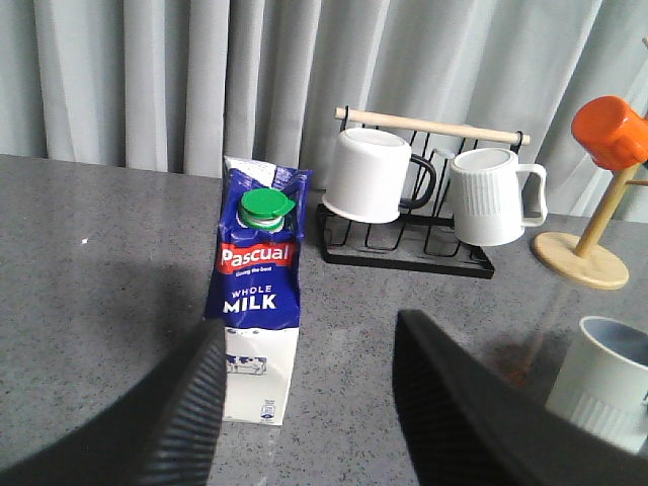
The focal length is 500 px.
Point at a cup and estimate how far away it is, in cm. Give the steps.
Position in the image: (484, 196)
Opposite edges: (497, 148), (497, 244)
Span in pixels = 244 - 148 = 96 px
Physical span ~ 11.6 cm
Distance = focal length * physical span / span in pixels = 500 * 11.6 / 96 = 60.4 cm
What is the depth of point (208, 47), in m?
0.660
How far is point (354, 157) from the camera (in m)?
0.548
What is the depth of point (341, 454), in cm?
39.5
